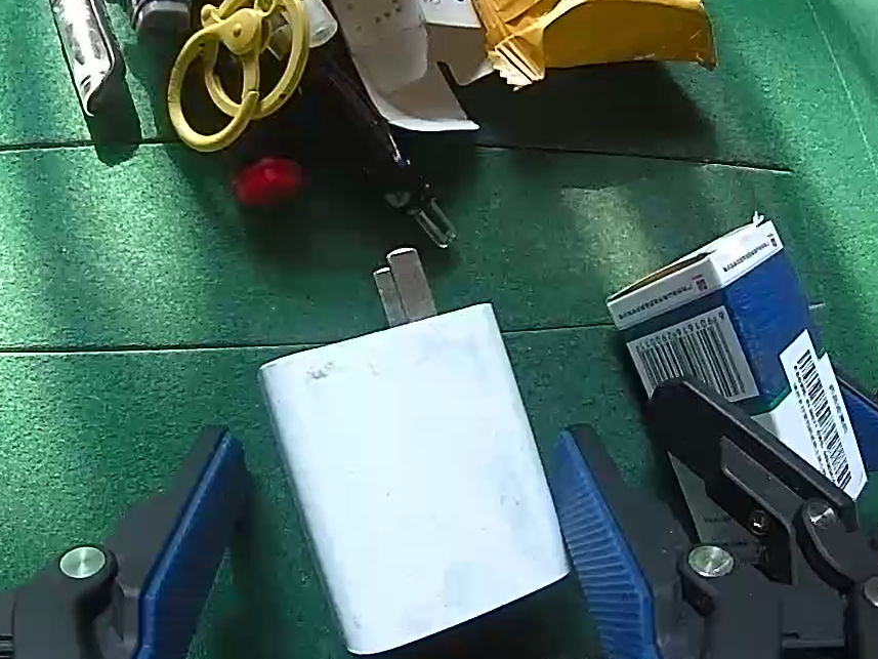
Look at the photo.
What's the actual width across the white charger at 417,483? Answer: ~0.045m.
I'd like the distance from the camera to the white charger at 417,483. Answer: ~0.106m.
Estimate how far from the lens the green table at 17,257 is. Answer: ~0.124m.
